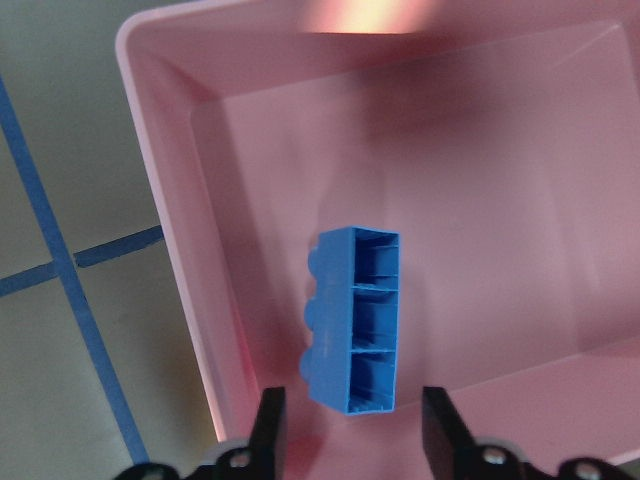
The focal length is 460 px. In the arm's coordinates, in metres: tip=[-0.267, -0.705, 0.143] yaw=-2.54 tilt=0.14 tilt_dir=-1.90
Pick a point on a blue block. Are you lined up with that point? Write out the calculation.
Blue block: at (350, 364)
Where the gripper would land: (325, 340)
Offset right in the image ≈ 0.011 m
Offset up in the image ≈ -0.009 m
Image right, in the arm's axes = (cos(yaw), sin(yaw)) = (cos(-2.54), sin(-2.54)) = (-0.824, -0.566)
Image up, in the arm's axes = (-sin(yaw), cos(yaw)) = (0.566, -0.824)
Move = offset right × image right + offset up × image up = 0.011 × (-0.824, -0.566) + (-0.009) × (0.566, -0.824) = (-0.014, 0.001) m
Target = tip + move = (-0.267, -0.705) + (-0.014, 0.001) = (-0.281, -0.704) m
Length of the move = √((-0.014)² + 0.001²) = 0.014 m
Lined up (within 0.02 m)? 0.014 < 0.02, so yes
